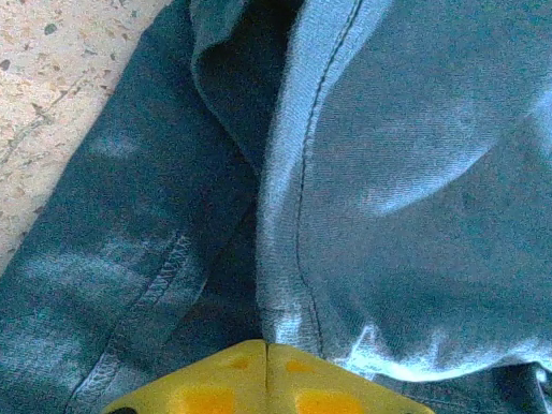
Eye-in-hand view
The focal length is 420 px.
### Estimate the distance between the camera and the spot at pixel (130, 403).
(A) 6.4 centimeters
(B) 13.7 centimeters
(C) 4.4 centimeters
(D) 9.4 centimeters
A

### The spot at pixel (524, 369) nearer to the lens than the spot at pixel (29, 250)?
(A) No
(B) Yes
A

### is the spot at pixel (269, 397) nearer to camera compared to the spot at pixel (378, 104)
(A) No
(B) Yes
B

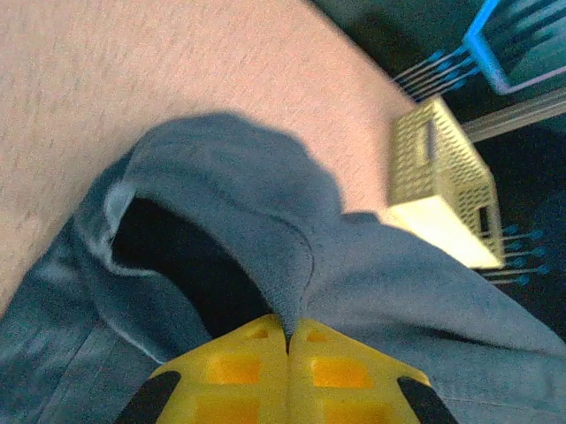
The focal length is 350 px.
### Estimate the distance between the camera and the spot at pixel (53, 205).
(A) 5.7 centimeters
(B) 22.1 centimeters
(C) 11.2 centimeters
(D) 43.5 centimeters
B

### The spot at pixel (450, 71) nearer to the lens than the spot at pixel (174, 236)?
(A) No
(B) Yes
A

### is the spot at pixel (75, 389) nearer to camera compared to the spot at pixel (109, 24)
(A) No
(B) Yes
B

